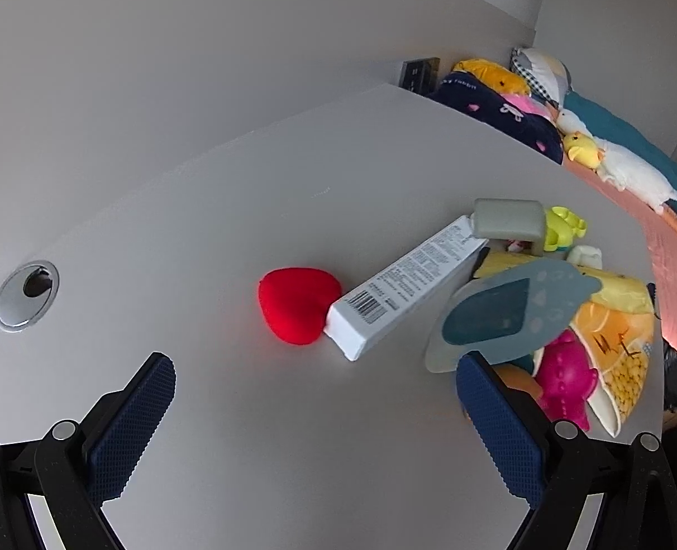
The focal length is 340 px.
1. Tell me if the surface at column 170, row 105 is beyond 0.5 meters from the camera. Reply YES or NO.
NO
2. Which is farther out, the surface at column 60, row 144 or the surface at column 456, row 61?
the surface at column 456, row 61
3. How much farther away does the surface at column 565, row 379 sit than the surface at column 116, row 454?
0.095 meters
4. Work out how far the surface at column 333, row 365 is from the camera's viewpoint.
0.186 meters
